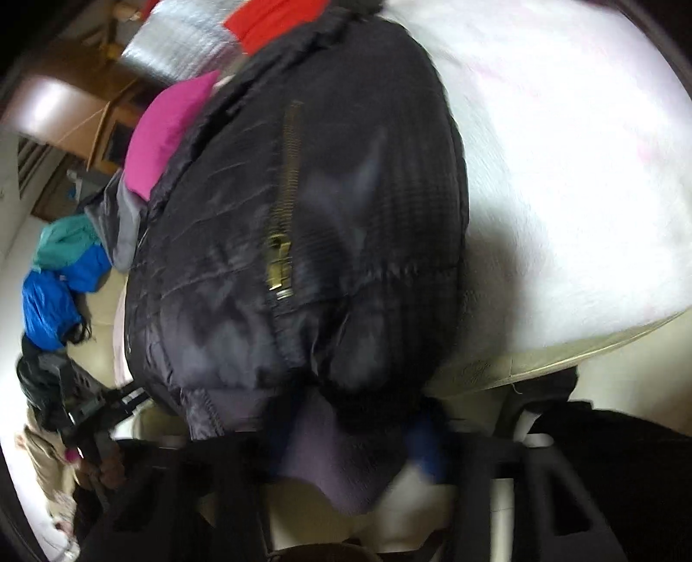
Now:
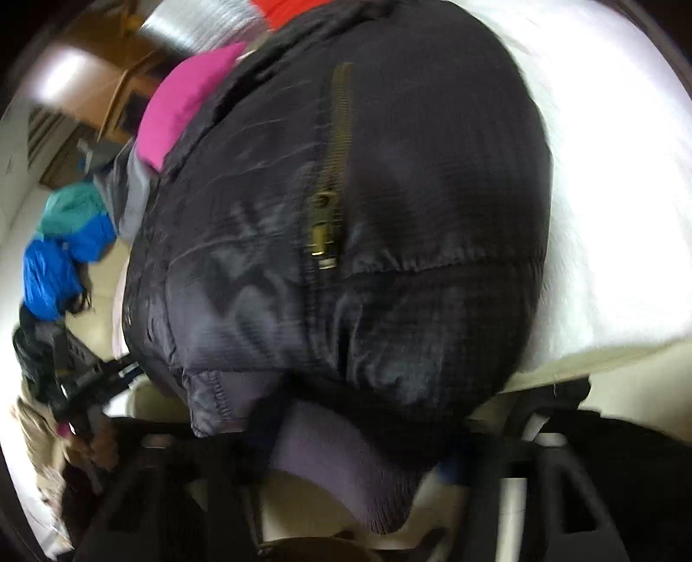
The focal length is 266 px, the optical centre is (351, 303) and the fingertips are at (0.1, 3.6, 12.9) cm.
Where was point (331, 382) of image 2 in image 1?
[302, 393]
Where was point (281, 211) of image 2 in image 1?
[246, 250]
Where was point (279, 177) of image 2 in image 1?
[243, 219]
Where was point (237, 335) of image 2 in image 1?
[220, 357]
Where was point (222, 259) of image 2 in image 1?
[204, 293]
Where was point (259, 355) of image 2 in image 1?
[239, 373]
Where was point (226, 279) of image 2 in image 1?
[208, 310]
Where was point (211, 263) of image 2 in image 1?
[195, 298]
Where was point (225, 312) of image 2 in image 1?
[209, 338]
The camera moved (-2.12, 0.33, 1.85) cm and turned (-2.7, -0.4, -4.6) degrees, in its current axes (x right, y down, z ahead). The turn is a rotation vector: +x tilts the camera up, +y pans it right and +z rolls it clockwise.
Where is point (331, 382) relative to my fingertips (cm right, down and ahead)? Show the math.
Same point in image 1: (302, 393)
Lens distortion: too large to triangulate
Estimated depth ≈ 10.1 cm
Right of the camera = (x − centre x) × depth / focal length = (331 − 351) × 10.1 / 266 = -0.8 cm
Down from the camera = (y − centre y) × depth / focal length = (382 − 303) × 10.1 / 266 = 3.0 cm
From the fingertips = (right, down, depth) − fingertips = (-0.8, 3.0, 10.1) − (0.1, 3.6, 12.9) = (-0.9, -0.6, -2.8) cm
Between the fingers? maybe
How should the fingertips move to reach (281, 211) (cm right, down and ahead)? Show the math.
Same point in image 1: (246, 250)
Lens distortion: too large to triangulate
Estimated depth ≈ 11.1 cm
Right of the camera ≈ -3.1 cm
Down from the camera ≈ -4.1 cm
From the fingertips = (right, down, depth) − fingertips = (-3.1, -4.1, 11.1) − (0.1, 3.6, 12.9) = (-3.2, -7.7, -1.8) cm
Between the fingers? no
